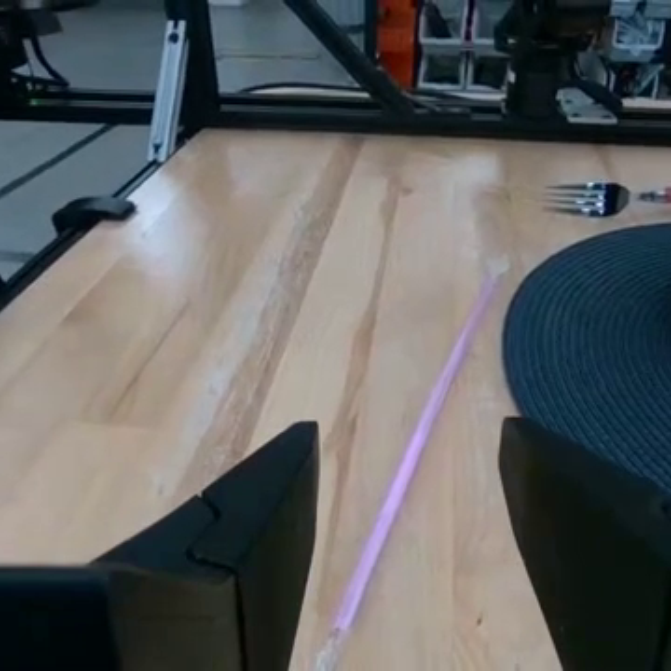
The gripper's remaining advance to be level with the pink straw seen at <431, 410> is 17 centimeters.
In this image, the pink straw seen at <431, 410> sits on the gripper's right.
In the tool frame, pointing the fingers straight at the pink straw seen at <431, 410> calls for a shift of 3 centimeters right and 8 centimeters down.
